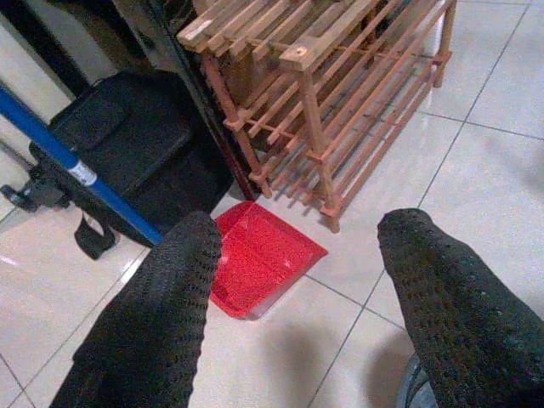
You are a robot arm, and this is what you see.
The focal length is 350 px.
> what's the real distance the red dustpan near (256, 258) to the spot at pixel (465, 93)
About 67 centimetres.
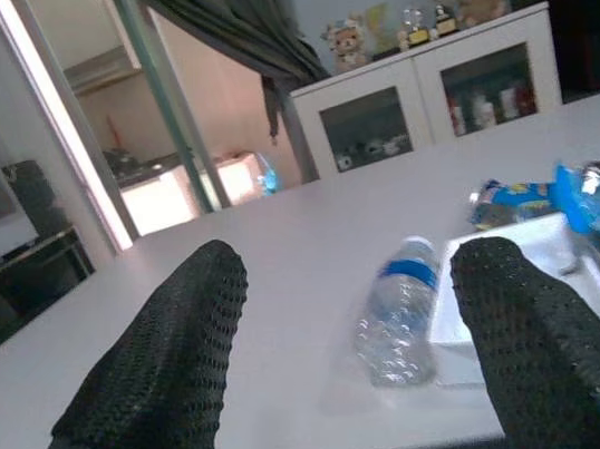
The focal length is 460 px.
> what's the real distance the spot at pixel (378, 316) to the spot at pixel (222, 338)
About 21 centimetres.
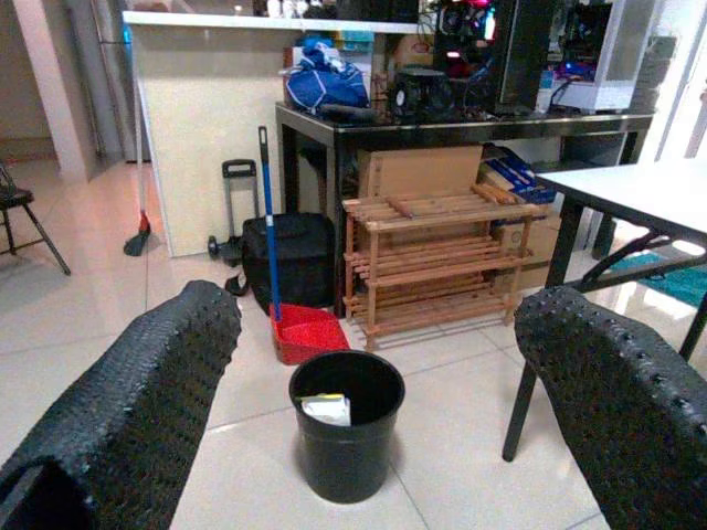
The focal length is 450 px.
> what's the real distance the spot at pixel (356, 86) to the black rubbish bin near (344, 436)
About 124 centimetres.
